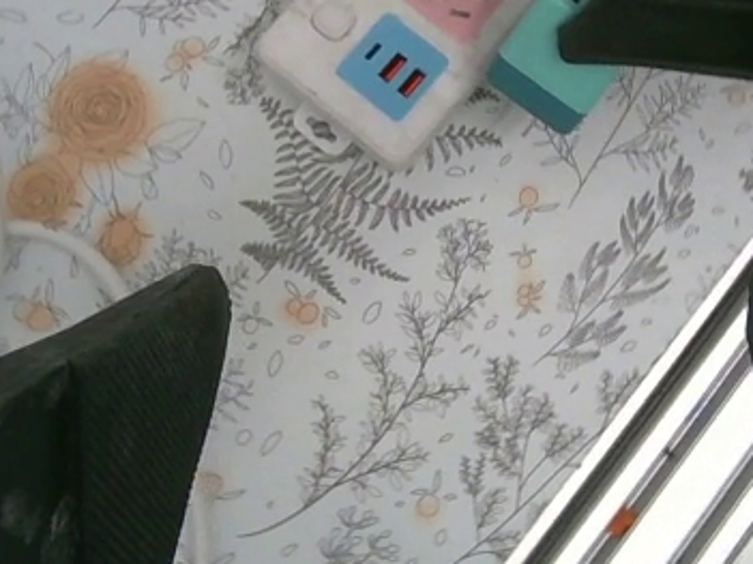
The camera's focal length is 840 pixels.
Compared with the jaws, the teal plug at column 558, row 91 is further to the right in the image.
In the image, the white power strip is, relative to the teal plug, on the left.
